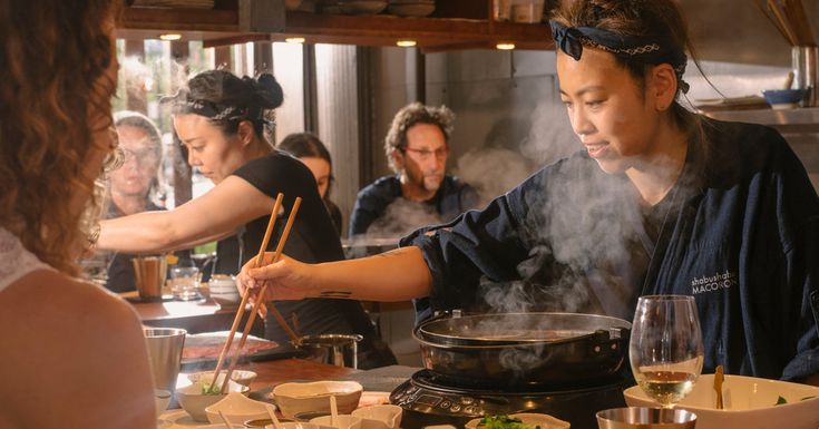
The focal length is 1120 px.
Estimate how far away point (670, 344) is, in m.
1.72
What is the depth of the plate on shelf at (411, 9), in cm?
480.1
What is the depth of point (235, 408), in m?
2.06
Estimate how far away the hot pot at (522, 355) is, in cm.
203.5
